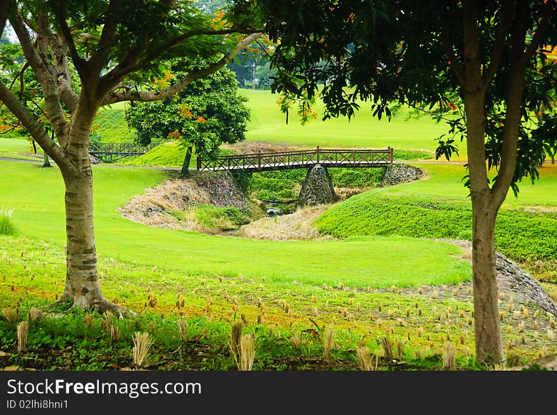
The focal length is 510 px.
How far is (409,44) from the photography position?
511 centimetres

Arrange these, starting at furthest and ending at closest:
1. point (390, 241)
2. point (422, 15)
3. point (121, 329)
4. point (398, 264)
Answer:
point (390, 241) → point (398, 264) → point (121, 329) → point (422, 15)

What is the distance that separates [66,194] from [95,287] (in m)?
1.51

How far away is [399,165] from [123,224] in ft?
75.8

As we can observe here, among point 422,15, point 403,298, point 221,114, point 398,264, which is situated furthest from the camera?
point 221,114

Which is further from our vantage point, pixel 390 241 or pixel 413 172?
pixel 413 172

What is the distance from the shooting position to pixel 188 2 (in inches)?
346

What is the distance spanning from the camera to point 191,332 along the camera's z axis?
6.10 m

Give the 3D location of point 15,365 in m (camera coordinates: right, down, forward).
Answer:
(-2.28, 1.37, 4.43)

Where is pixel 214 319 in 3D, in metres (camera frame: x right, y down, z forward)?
(-1.08, 1.88, 8.65)

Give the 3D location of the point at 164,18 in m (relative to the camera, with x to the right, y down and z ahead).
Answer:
(-1.60, -2.64, 7.17)

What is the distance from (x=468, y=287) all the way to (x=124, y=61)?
34.1 feet

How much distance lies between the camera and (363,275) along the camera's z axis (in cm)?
1461

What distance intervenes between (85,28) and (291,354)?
7.81m

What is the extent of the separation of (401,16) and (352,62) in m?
1.35

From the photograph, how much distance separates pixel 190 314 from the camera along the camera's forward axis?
8938mm

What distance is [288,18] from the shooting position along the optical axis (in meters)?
5.09

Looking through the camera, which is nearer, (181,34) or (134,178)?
(181,34)

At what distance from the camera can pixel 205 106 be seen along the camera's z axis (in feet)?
106

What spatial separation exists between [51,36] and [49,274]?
18.2 feet

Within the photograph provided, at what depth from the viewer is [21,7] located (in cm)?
915

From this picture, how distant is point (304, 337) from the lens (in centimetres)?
598

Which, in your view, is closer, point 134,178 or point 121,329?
point 121,329
